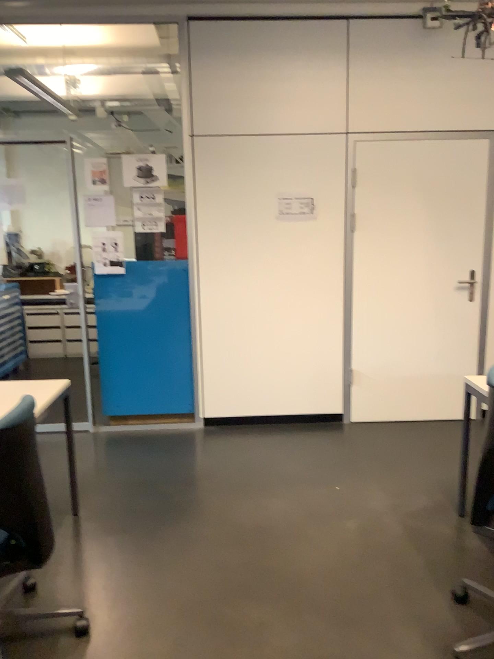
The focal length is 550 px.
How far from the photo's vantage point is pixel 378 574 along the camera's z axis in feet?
7.66

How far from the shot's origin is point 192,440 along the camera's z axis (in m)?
3.84

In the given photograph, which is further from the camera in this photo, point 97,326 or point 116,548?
point 97,326

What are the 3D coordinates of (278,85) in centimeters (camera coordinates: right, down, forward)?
(20, -163, 369)

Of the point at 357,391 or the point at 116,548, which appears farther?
the point at 357,391

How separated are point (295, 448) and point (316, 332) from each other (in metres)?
0.87

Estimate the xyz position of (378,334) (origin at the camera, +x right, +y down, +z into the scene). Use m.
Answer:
(0.96, 0.05, 4.05)

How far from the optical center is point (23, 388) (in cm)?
236

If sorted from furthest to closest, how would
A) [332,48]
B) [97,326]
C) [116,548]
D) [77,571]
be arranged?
[97,326]
[332,48]
[116,548]
[77,571]

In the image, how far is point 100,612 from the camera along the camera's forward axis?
2.14m

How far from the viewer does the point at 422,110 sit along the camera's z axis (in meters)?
3.75

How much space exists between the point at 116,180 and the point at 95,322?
1.02 m

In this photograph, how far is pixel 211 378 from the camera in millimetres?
4047

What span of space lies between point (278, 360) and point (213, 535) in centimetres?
165

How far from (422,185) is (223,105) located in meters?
1.48

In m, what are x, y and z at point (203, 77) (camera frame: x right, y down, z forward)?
(-0.30, -1.67, 3.66)

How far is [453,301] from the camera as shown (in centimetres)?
402

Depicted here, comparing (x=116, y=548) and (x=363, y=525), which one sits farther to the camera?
(x=363, y=525)

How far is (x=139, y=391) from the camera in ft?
13.4

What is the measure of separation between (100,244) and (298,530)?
236 cm

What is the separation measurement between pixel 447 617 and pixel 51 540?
1.50 m

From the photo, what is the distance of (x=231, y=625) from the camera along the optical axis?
2051 mm

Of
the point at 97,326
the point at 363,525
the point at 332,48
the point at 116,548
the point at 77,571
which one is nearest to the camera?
the point at 77,571
